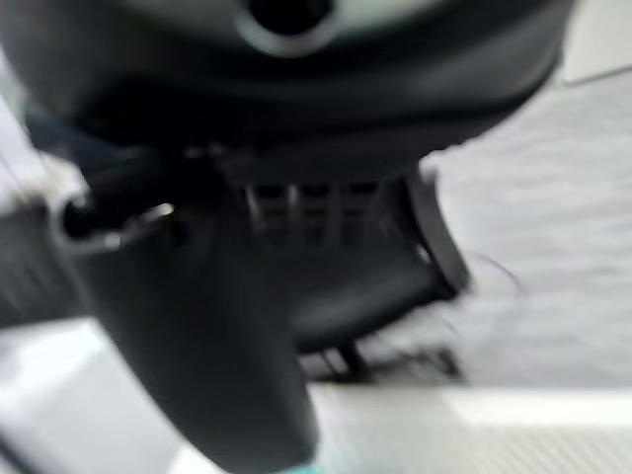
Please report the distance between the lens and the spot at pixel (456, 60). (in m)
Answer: about 0.044 metres
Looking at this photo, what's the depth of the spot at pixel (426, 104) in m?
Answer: about 0.048 metres
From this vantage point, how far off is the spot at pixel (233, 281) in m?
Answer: about 0.065 metres
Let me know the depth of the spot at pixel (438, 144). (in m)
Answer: about 0.055 metres
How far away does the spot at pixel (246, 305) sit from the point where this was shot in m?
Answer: about 0.069 metres
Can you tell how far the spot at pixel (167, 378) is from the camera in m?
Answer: about 0.068 metres
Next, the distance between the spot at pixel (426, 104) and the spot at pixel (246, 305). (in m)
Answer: about 0.054 metres
